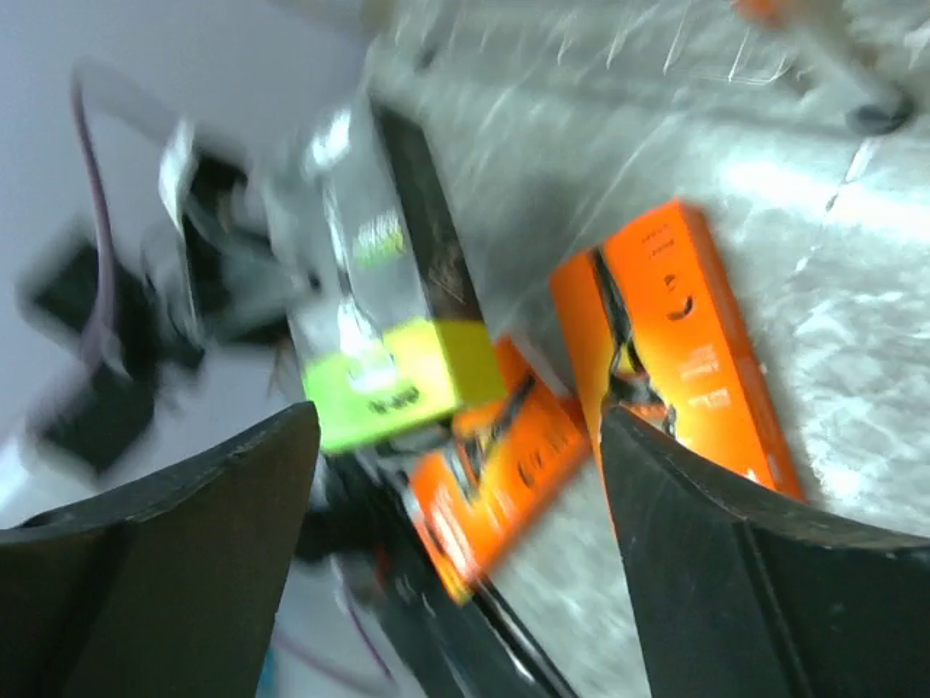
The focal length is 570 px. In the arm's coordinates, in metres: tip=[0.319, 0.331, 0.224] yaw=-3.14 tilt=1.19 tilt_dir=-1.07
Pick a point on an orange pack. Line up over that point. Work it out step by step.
Orange pack: pixel (657, 341)
Spot straight below the gripper: (795, 404)
Offset right in the image ≈ -0.060 m
Offset up in the image ≈ 0.034 m
Image right, in the arm's axes = (cos(yaw), sin(yaw)) = (cos(-3.14), sin(-3.14)) = (-1.000, -0.002)
Image up, in the arm's axes = (-sin(yaw), cos(yaw)) = (0.002, -1.000)
Move = offset right * image right + offset up * image up = -0.060 * (-1.000, -0.002) + 0.034 * (0.002, -1.000) = (0.060, -0.034) m
Target = tip + move = (0.319, 0.331) + (0.060, -0.034) = (0.379, 0.297) m
Distance to move = sqrt(0.060^2 + (-0.034)^2) = 0.069 m
Lined up before moving (within 0.02 m)? 0.069 >= 0.02, so no
